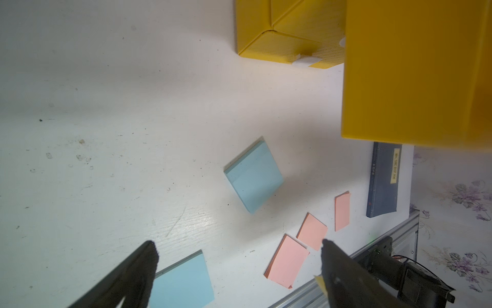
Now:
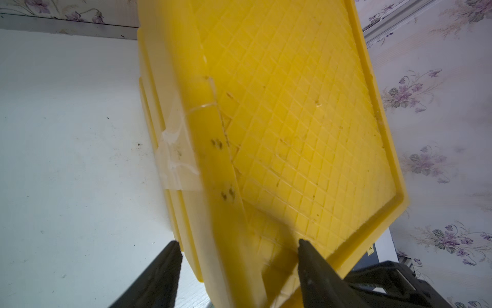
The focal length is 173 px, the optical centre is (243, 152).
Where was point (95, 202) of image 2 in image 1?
out of view
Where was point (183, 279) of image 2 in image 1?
[238, 104]
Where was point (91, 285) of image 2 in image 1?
[158, 57]
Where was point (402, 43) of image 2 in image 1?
out of view
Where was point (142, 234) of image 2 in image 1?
[209, 34]
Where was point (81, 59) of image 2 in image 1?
out of view
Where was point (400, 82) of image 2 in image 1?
out of view
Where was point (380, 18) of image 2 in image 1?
out of view
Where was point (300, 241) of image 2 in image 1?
on the gripper
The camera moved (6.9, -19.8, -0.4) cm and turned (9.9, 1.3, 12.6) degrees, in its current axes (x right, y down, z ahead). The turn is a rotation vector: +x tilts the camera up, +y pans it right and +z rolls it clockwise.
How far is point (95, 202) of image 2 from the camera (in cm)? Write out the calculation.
Same point in image 1: out of view, so can't triangulate
Depth by eye ≈ 22.7 cm
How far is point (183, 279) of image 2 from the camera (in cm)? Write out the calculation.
Same point in image 1: (238, 104)
Lens distortion: small, but non-square pixels can throw off triangulation
Depth by eye ≈ 26.2 cm
